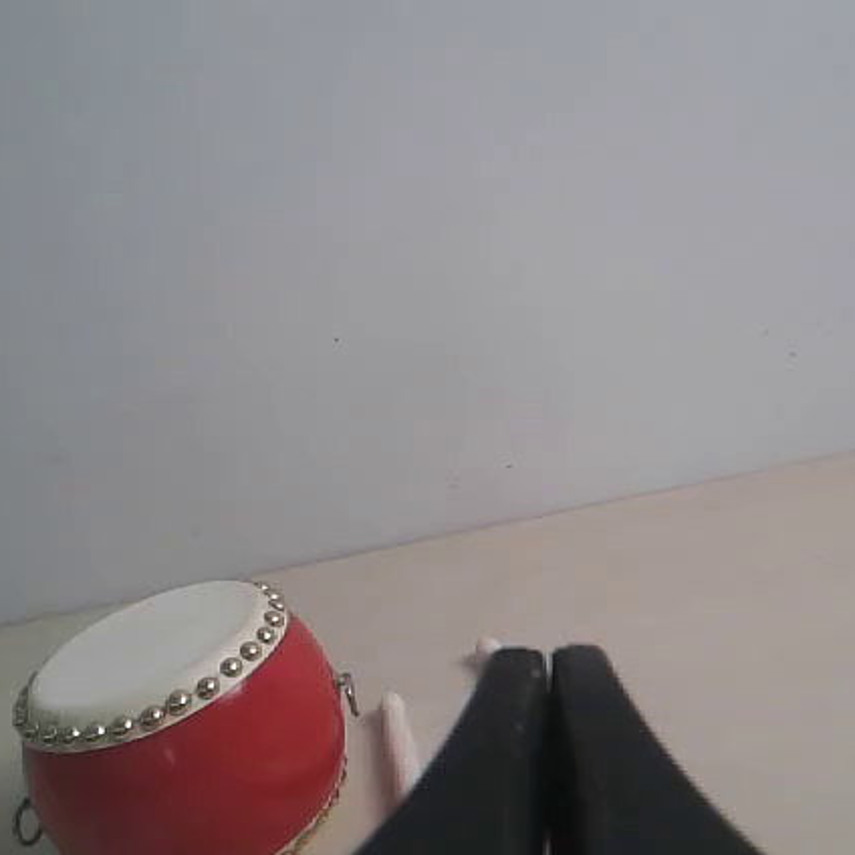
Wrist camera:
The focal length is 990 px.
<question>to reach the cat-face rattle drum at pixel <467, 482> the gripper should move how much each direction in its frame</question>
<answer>can't see any cat-face rattle drum</answer>
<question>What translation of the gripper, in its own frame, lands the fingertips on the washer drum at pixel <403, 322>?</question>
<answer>not in this picture</answer>
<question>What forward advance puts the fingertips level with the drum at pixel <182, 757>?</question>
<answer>24.2 centimetres</answer>
